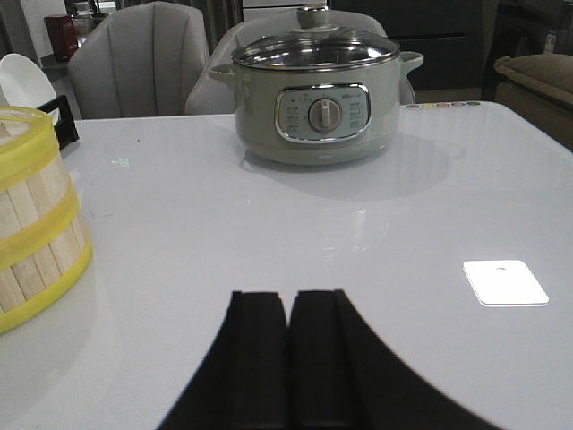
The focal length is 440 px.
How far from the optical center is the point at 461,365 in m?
0.31

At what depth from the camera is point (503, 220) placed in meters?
0.48

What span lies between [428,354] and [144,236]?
1.031ft

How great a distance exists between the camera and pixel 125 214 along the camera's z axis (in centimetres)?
53.4

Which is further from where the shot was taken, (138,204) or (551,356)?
(138,204)

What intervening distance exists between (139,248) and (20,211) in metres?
0.13

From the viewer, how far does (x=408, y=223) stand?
479mm

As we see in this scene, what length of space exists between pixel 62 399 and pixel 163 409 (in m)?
0.07

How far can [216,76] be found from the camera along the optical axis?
62.7 cm

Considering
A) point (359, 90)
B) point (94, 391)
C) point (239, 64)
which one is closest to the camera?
point (94, 391)

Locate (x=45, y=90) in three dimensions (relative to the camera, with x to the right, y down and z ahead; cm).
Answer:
(-39.6, -18.9, 73.9)

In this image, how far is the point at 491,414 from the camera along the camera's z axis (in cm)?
27.9

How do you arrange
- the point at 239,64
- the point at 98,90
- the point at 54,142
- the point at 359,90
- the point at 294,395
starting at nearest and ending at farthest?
the point at 294,395
the point at 54,142
the point at 359,90
the point at 239,64
the point at 98,90

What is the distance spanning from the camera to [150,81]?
1519 mm

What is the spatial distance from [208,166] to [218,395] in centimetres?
58.8

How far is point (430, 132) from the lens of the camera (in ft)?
2.39

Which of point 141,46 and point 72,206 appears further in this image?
point 141,46

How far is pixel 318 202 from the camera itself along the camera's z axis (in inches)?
20.95

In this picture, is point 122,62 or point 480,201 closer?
point 480,201

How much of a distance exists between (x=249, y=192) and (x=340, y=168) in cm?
13.8

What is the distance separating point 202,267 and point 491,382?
0.26m

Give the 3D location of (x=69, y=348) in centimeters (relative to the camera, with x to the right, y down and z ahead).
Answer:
(-16.7, 11.2, 34.8)

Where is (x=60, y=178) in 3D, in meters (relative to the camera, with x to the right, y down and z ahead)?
(-0.204, -0.024, 0.407)
